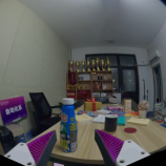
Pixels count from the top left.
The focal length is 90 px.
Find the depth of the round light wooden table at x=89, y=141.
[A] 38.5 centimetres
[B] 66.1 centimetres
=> A
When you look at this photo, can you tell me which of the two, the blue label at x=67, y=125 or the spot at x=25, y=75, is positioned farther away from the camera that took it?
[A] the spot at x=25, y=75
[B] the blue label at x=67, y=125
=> A
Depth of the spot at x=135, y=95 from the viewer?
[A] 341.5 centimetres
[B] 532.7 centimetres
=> A
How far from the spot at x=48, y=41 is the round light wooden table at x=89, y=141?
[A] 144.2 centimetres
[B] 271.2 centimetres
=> B
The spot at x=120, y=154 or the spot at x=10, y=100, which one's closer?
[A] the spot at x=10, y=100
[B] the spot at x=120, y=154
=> B
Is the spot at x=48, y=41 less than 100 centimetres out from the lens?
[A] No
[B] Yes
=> A
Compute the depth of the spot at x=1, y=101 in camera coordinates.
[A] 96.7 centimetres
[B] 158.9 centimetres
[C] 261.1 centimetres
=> A
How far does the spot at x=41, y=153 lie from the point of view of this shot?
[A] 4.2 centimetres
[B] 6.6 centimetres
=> B
